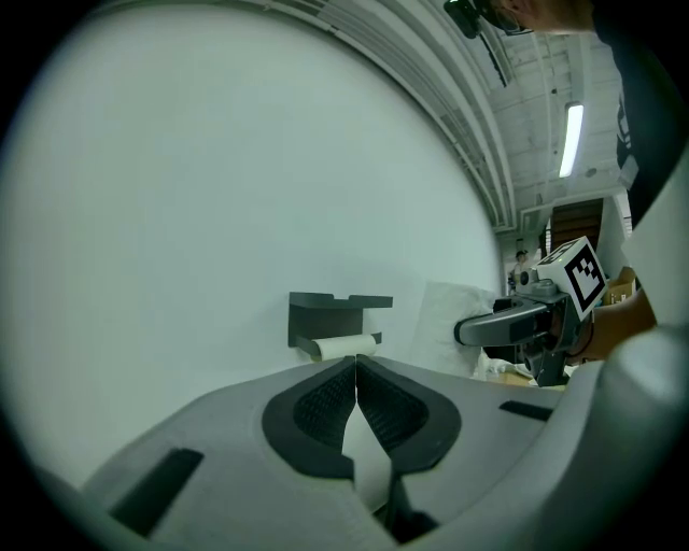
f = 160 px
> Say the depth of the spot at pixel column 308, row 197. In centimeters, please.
31.7 cm.
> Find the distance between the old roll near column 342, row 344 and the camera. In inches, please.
9.3 in.
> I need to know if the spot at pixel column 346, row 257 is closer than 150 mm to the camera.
No.
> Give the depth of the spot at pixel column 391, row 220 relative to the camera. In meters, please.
0.478 m.
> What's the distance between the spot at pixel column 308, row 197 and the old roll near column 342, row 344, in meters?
0.292 m.
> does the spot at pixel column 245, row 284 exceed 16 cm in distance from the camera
Yes.
